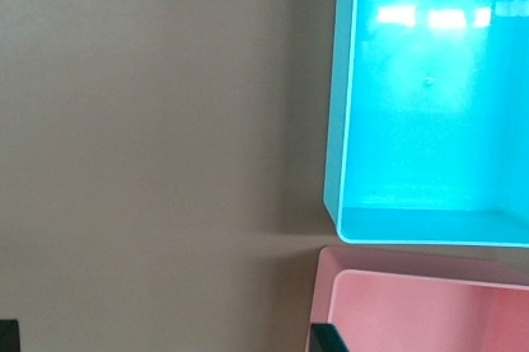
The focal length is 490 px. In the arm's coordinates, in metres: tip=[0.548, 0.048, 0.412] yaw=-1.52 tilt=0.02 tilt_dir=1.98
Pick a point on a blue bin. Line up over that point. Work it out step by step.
Blue bin: pixel (341, 102)
Spot straight below the gripper: (196, 162)
Error right in the image ~ 0.149 m
Error up in the image ~ 0.069 m
Image right, in the arm's axes = (cos(yaw), sin(yaw)) = (cos(-1.52), sin(-1.52)) = (0.051, -0.999)
Image up, in the arm's axes = (-sin(yaw), cos(yaw)) = (0.999, 0.051)
Move = error right * image right + error up * image up = 0.149 * (0.051, -0.999) + 0.069 * (0.999, 0.051) = (0.077, -0.145) m
New position = tip + move = (0.548, 0.048) + (0.077, -0.145) = (0.625, -0.097) m
Distance to move = sqrt(0.077**2 + (-0.145)**2) = 0.164 m
Lined up before the move (within 0.02 m)? 0.164 >= 0.02, so no
